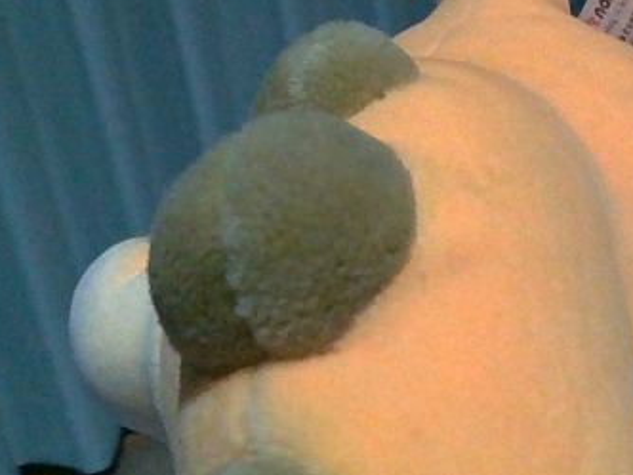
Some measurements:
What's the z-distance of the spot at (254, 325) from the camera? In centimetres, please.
6.1 cm

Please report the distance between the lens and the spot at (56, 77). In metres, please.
0.945 m

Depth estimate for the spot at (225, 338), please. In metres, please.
0.063 m

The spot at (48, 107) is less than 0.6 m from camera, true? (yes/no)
no

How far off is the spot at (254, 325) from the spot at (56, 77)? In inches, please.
37.7 in

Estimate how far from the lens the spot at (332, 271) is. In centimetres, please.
6.2 cm

